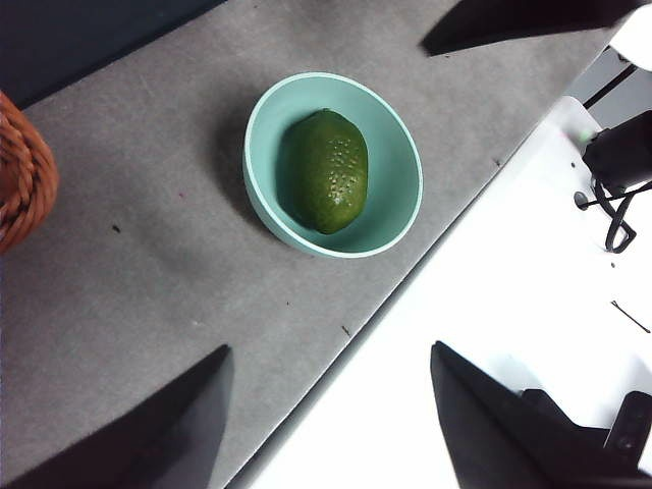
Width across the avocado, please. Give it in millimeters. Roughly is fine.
48 millimetres
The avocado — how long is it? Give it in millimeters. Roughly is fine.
81 millimetres
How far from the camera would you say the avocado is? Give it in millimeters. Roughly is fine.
284 millimetres
